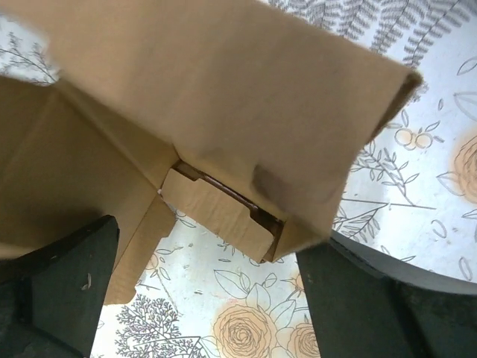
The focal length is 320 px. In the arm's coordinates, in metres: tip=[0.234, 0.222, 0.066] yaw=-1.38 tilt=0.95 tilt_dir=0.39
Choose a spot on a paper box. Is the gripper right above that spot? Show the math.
Paper box: pixel (215, 107)
Going straight down, the gripper lands at: (231, 215)
Error right in the picture: about 0.024 m (as if seen from straight overhead; perspective puts the point's pixel left of the landing spot)
Error up in the picture: about 0.033 m
Picture right, in the arm's axes = (cos(yaw), sin(yaw)) = (cos(-1.38), sin(-1.38)) = (0.190, -0.982)
Picture up, in the arm's axes = (-sin(yaw), cos(yaw)) = (0.982, 0.190)
Move = error right * picture right + error up * picture up = 0.024 * (0.190, -0.982) + 0.033 * (0.982, 0.190) = (0.037, -0.017) m
New position = tip + move = (0.234, 0.222) + (0.037, -0.017) = (0.271, 0.205) m
Length of the move = sqrt(0.037^2 + (-0.017)^2) = 0.041 m
Lined up (within 0.02 m)? 0.041 >= 0.02, so no
